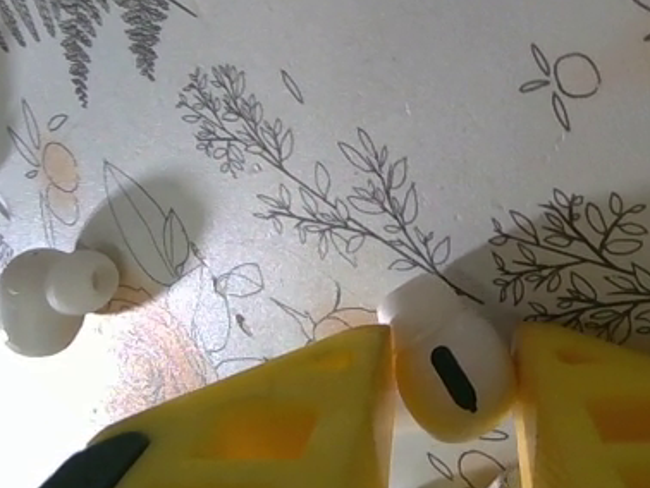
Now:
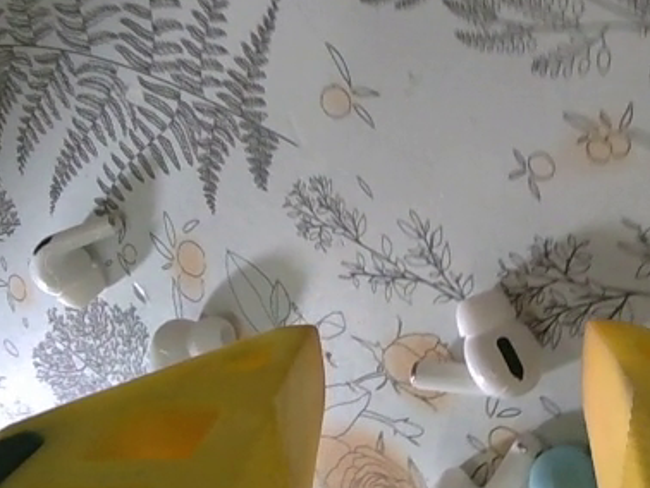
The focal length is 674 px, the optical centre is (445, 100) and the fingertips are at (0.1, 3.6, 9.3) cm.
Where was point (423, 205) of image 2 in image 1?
[379, 122]
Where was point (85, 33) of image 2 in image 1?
out of view
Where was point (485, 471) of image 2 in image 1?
out of view
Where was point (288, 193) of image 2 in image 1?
[182, 87]
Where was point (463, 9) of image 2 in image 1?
out of view
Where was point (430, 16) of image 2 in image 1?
out of view
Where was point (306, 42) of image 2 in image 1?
out of view
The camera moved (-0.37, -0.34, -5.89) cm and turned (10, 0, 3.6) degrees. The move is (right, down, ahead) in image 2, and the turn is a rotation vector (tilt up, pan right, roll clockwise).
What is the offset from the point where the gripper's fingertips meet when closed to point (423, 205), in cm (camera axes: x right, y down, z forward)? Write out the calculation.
In image 1: (379, 122)
Lens distortion: small
Corrected for the turn = (379, 122) rotated by (-10, 0, -3.6) degrees = (383, 246)
Parallax in y = 246 - 205 = 41 px
Pixels from centre = 246 - 100 = 146 px
Depth = (focal length * move down - pixels from centre * move ahead) / parallax = (674 * (-0.34) - 146 * (-5.89)) / 41 = (-229.16 - (-859.94)) / 41 = 630.78 / 41 = 15.4 cm
Right of the camera = (x - centre x) * depth / focal length = (423 - 445) * 15.4 / 674 = -0.5 cm
Down from the camera = (y - centre y) * depth / focal length = (205 - 100) * 15.4 / 674 = 2.4 cm
From the fingertips = (right, down, depth) - fingertips = (-0.5, 2.4, 15.4) - (0.1, 3.6, 9.3) = (-0.6, -1.2, 6.1) cm
Between the fingers? no
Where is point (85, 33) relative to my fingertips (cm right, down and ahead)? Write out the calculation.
In image 1: out of view, so can't triangulate
Depth by eye: about 19.6 cm
Right of the camera = (x - centre x) * depth / focal length = (85 - 445) * 19.6 / 674 = -10.5 cm
Down from the camera = (y - centre y) * depth / focal length = (33 - 100) * 19.6 / 674 = -1.9 cm
From the fingertips = (right, down, depth) - fingertips = (-10.5, -1.9, 19.6) - (0.1, 3.6, 9.3) = (-10.6, -5.5, 10.3) cm
Between the fingers? no
